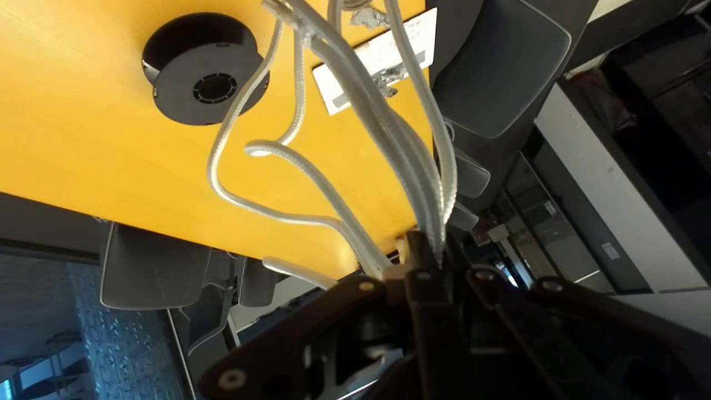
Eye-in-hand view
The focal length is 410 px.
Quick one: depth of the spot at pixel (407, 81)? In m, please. 1.03 metres
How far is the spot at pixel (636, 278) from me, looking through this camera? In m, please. 4.49 metres
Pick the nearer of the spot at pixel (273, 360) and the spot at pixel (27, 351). The spot at pixel (273, 360)
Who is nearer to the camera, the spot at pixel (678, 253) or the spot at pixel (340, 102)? The spot at pixel (340, 102)
